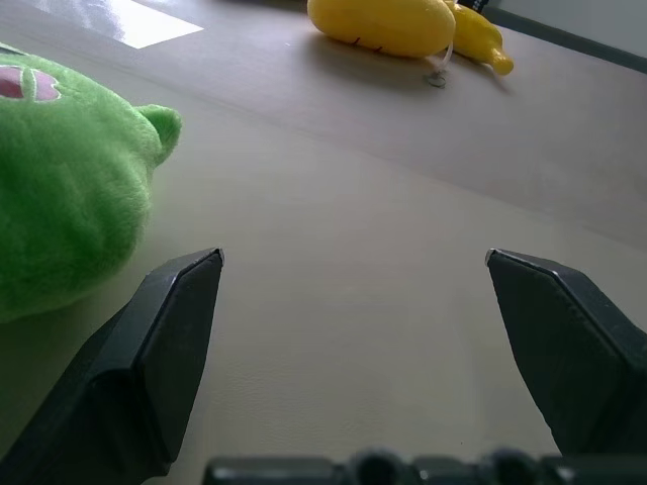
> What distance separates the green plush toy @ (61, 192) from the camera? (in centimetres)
approx. 9.6 cm
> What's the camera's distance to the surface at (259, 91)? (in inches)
approx. 9.3 in
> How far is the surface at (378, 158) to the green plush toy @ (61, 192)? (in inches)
approx. 5.9 in
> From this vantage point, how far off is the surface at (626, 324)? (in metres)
approx. 0.066 m
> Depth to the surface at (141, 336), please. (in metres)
approx. 0.063 m
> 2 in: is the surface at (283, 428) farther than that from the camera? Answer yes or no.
yes
